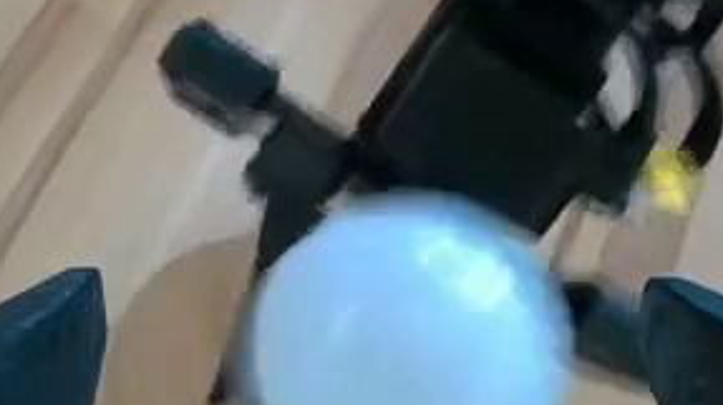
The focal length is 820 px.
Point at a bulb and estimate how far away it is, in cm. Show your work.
Pixel: (406, 368)
Endpoints: (249, 328), (567, 385)
Span in pixels = √((567 − 249)² + (385 − 328)²) = 323 px
Real span ≈ 6.1 cm
Depth = focal length × real span / span in pixels = 820 × 6.1 / 323 = 15.5 cm
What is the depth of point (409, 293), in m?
0.142
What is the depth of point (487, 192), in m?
0.209
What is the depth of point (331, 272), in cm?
14.5
